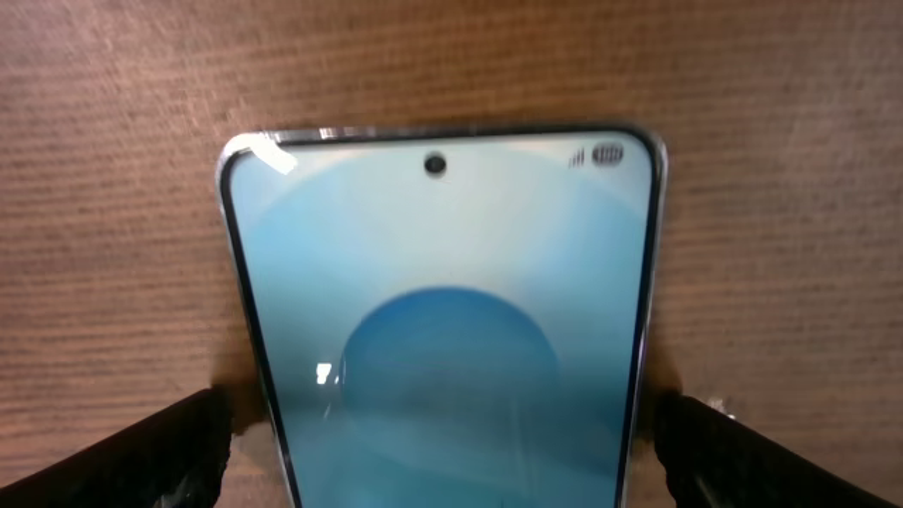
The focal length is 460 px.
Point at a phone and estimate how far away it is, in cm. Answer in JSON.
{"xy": [443, 249], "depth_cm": 8.2}
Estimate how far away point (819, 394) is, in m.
0.097
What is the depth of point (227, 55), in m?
0.074
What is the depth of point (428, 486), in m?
0.101
